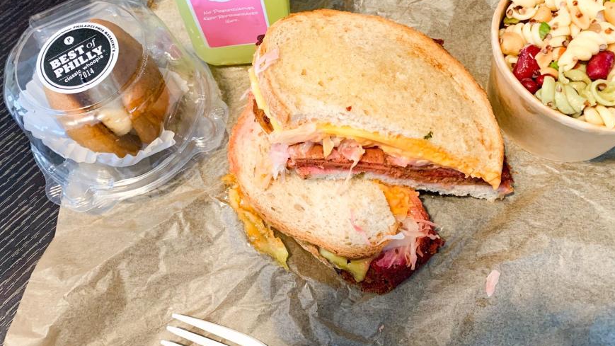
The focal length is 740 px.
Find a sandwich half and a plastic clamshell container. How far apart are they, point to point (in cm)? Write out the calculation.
Sandwich half: at (375, 107), depth ≈ 35.9 cm
Plastic clamshell container: at (110, 101), depth ≈ 35.2 cm
Offset in the image plane ≈ 12.6 cm
Depth offset = 35.9 - 35.2 = 0.7 cm
Straight-line distance = √(offset in the image plane² + depth offset²) = √(12.6² + 0.7²) = 12.6 cm
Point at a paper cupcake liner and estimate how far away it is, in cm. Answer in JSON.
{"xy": [74, 148], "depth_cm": 36.6}
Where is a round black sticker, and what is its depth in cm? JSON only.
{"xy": [77, 57], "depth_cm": 34.9}
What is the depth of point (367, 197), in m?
0.369
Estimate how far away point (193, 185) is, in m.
0.394
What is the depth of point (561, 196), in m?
0.382
